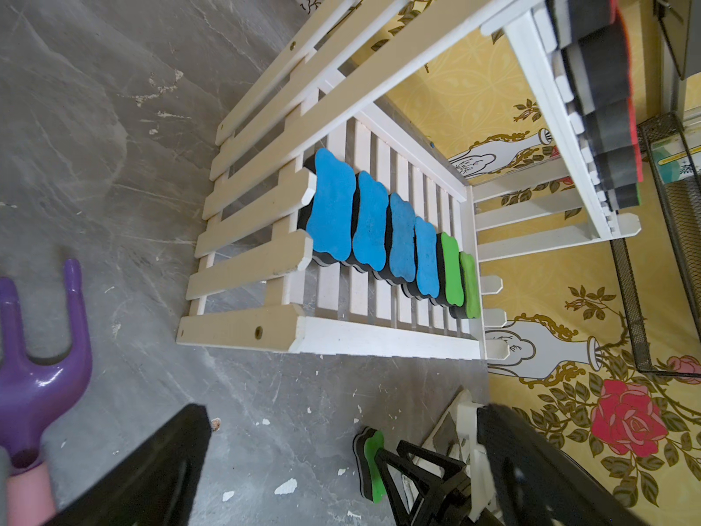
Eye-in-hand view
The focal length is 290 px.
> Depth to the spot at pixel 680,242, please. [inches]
21.5 in
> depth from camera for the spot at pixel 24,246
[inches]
7.5 in
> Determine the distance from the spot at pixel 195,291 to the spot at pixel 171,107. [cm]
17.1 cm
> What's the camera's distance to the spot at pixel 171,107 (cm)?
27.4 cm
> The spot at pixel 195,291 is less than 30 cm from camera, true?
yes
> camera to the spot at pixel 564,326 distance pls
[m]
0.700 m
